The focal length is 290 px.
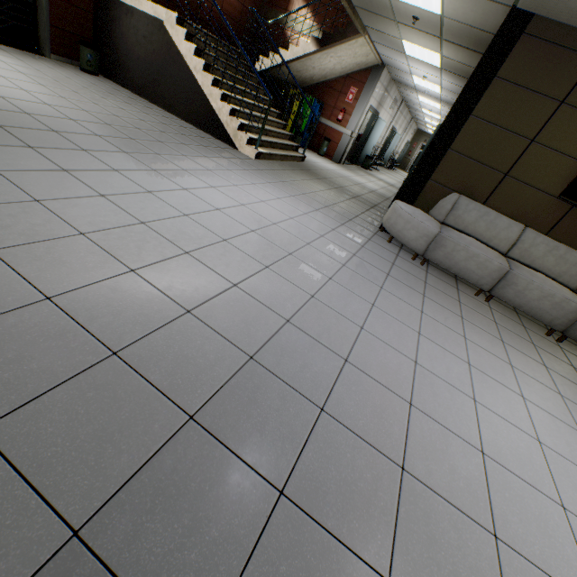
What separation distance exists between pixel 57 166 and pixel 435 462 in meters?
3.78

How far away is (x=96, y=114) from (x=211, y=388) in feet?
16.3

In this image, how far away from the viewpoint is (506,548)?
1380 mm

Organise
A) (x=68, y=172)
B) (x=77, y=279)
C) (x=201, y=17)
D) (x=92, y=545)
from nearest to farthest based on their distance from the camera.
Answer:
1. (x=92, y=545)
2. (x=77, y=279)
3. (x=68, y=172)
4. (x=201, y=17)

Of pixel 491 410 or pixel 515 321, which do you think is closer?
pixel 491 410

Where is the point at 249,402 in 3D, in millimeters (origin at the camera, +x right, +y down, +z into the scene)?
(-201, 584, 1479)

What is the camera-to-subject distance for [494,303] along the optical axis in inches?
176

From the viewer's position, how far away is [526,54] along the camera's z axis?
3.88 m

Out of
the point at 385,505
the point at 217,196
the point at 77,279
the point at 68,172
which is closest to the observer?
the point at 385,505

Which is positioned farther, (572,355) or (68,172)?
(572,355)

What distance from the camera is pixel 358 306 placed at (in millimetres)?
2734

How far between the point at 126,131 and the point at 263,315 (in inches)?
159

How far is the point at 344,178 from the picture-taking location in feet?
29.3

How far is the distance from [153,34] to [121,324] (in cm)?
761

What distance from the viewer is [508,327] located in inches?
151

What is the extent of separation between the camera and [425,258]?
450 cm

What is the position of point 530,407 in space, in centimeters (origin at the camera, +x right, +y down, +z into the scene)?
(207, 102, 247)

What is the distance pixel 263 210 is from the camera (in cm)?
384

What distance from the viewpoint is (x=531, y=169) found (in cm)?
425

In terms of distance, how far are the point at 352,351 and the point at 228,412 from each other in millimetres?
1078

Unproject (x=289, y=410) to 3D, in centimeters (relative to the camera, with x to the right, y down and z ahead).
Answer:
(1, 65, 153)

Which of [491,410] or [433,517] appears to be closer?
[433,517]

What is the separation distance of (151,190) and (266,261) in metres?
1.47
